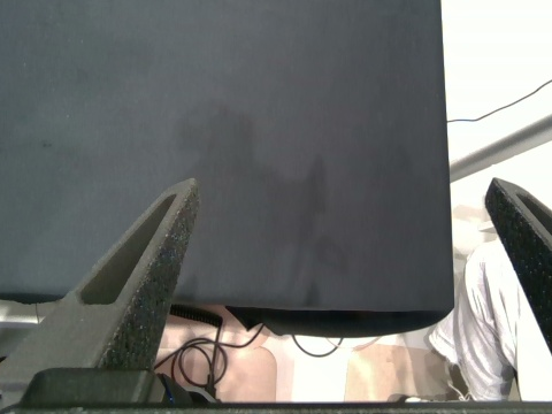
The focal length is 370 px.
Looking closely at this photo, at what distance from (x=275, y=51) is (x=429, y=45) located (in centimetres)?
17.9

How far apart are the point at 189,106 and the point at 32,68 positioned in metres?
0.119

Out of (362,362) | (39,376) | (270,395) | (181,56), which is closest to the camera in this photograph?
(39,376)

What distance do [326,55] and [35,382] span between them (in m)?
0.365

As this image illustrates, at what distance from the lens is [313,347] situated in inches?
41.80

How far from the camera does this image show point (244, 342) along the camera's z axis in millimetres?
1028

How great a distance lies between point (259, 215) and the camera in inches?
12.69

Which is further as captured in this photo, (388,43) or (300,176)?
(388,43)

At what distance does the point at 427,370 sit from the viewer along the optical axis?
1.122 m

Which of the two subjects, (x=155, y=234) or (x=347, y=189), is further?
(x=347, y=189)

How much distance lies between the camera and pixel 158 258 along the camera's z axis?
9.4 cm

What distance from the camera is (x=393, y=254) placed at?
34.1cm

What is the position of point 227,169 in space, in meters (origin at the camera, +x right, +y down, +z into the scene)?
(-0.041, -0.032, 0.324)

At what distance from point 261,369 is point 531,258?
40.56 inches

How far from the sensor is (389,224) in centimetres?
34.6

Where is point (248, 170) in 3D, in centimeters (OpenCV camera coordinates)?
(-2.3, -3.1, 32.8)

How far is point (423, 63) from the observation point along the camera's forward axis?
394 mm

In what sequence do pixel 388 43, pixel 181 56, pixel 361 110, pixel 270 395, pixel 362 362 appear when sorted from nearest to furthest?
pixel 181 56
pixel 361 110
pixel 388 43
pixel 270 395
pixel 362 362

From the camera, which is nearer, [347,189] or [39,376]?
[39,376]

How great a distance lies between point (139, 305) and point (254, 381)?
3.390ft

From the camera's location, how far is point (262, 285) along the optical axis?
1.019 ft

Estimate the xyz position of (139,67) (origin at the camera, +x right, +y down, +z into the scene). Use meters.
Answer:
(-0.114, -0.118, 0.326)

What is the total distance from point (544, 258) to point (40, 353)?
11.1cm
